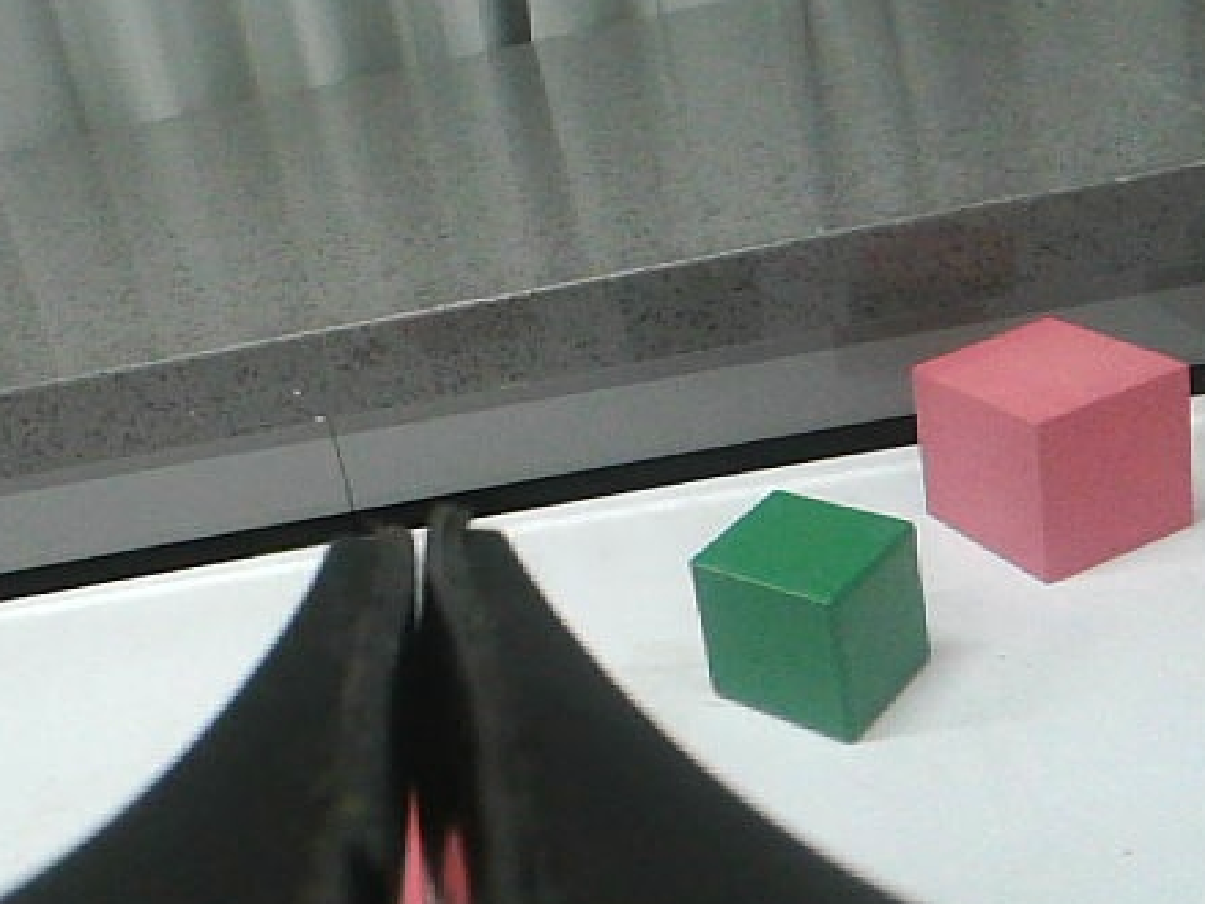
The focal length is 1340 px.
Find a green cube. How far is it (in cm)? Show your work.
Pixel: (809, 612)
Endpoints: (693, 588), (928, 643)
Apparent size = √((928 - 693)² + (643 - 588)²) = 241 px
Actual size ≈ 7.4 cm
Depth = focal length · actual size / apparent size = 1340 · 7.4 / 241 = 41.1 cm
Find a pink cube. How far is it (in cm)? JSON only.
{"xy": [1055, 445], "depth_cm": 43.2}
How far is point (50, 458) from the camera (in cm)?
57.5
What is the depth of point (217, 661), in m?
0.515
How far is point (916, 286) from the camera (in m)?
0.525
